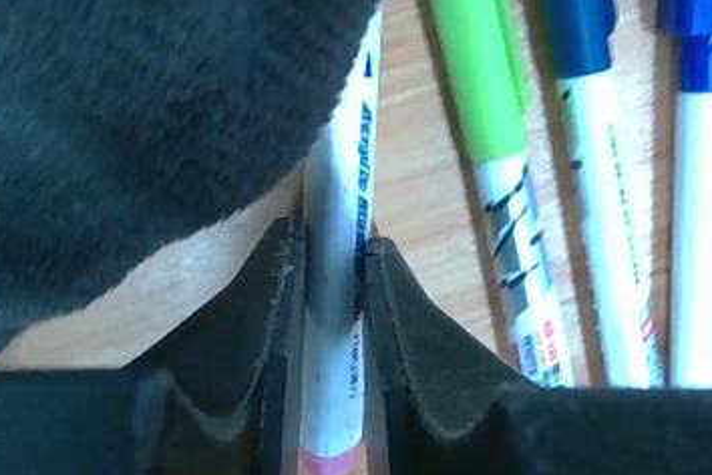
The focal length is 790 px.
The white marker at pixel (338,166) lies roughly 1.9 cm from the fingertips.
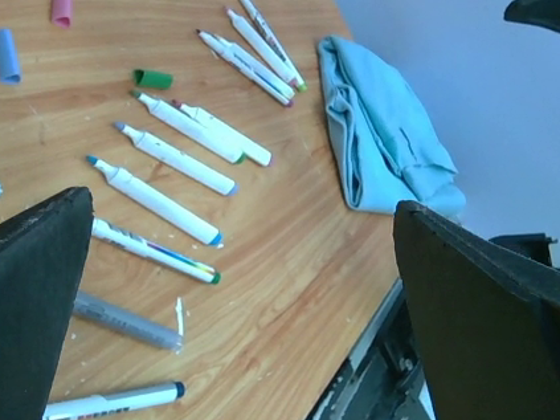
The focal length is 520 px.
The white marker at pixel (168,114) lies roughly 23.4 cm from the fingertips.
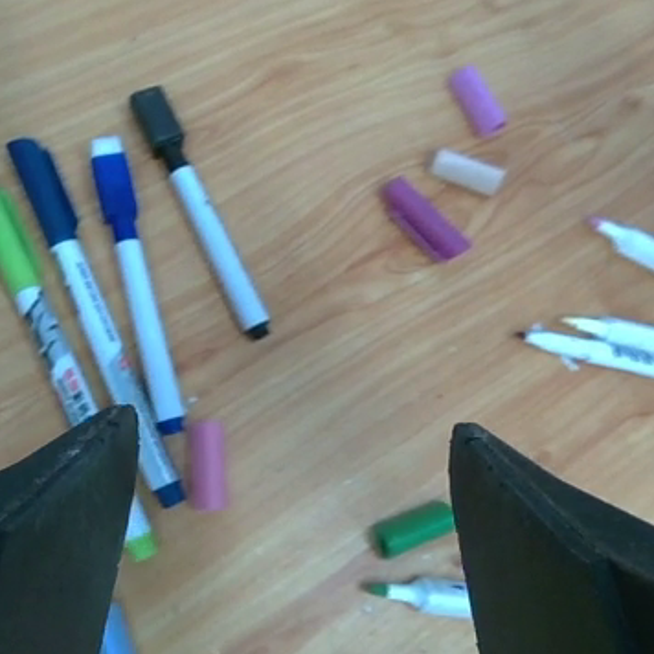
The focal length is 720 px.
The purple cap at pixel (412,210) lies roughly 16.7 cm from the fingertips.
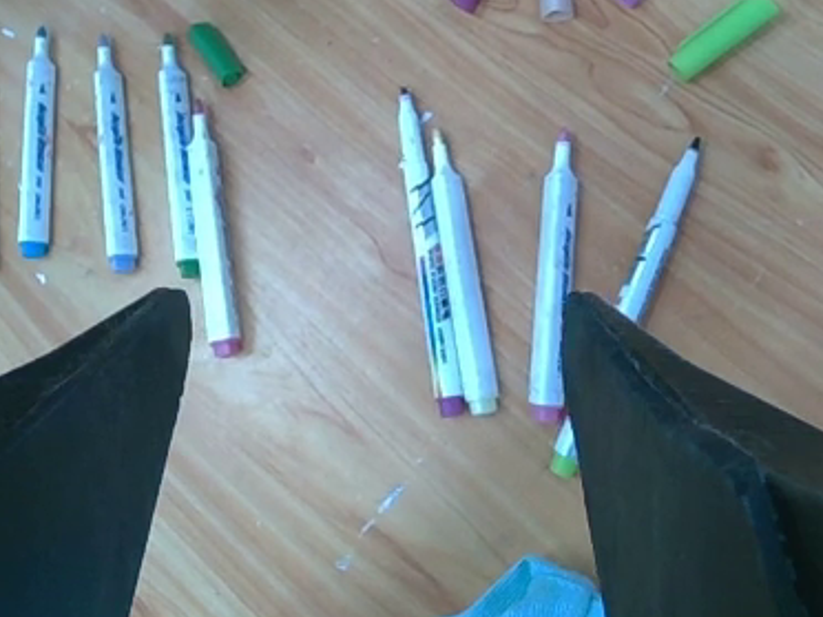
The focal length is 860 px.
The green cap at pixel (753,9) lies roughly 23.3 cm from the fingertips.
